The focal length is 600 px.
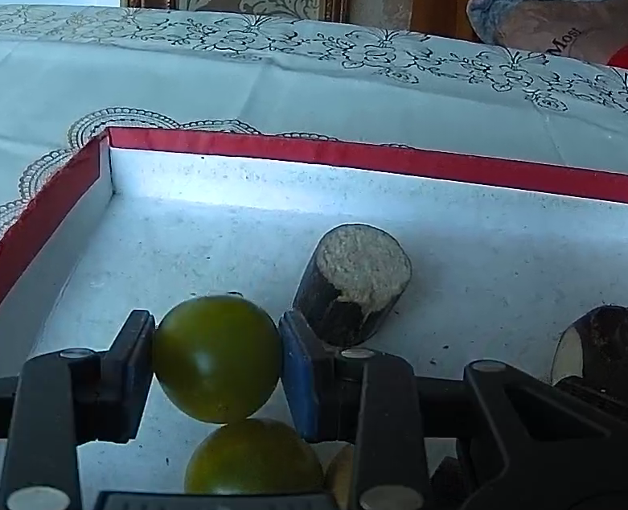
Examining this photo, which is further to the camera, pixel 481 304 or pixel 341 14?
pixel 341 14

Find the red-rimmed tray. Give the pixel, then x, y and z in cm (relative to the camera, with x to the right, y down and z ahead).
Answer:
[424, 161], at (5.0, -4.0, 26.3)

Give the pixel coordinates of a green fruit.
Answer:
[215,358]

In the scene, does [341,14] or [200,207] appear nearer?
[200,207]

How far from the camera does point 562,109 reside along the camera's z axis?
1.402 ft

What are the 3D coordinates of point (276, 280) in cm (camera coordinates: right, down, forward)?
(-1.5, 1.0, 23.6)

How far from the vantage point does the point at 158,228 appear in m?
0.253

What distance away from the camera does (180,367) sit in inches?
5.43

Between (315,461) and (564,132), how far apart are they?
0.333m

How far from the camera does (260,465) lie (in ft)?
0.445

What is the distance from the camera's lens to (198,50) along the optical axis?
0.450 metres

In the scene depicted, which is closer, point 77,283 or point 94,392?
point 94,392

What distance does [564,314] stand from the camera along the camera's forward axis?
0.769ft

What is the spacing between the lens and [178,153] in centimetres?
25.7

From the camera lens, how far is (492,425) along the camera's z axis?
8.2 cm

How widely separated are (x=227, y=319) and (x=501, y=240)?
0.550 feet

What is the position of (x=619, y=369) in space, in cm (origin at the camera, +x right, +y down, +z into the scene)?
(8.2, 3.2, 14.5)

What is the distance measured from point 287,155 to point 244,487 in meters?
0.161

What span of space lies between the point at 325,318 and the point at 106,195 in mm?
122
